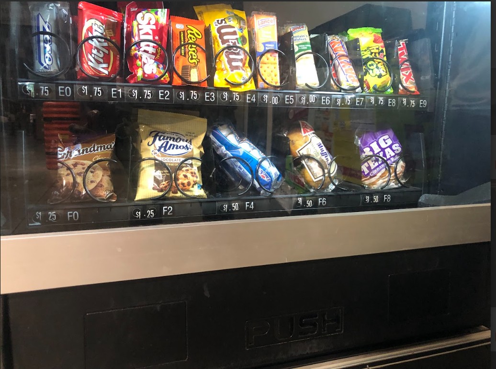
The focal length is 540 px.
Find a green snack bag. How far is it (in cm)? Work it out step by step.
Pixel: (371, 61)
Edges: (364, 27), (382, 93)
Size in pixels = sqrt((382 - 364)^2 + (93 - 27)^2) = 68 px
True size ≈ 14.0 cm
Distance = focal length * true size / size in pixels = 540 * 14.0 / 68 = 111.2 cm
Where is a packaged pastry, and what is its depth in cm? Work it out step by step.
Pixel: (171, 152)
Edges: (170, 113), (170, 196)
Size in pixels = 196 - 113 = 83 px
True size ≈ 15.3 cm
Distance = focal length * true size / size in pixels = 540 * 15.3 / 83 = 99.5 cm
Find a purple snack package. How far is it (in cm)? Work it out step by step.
Pixel: (377, 164)
Edges: (380, 130), (381, 187)
Size in pixels = sqrt((381 - 380)^2 + (187 - 130)^2) = 57 px
True size ≈ 11.7 cm
Distance = focal length * true size / size in pixels = 540 * 11.7 / 57 = 110.8 cm
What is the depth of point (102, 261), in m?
0.84
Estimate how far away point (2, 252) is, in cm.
80.8
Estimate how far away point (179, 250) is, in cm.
87.4
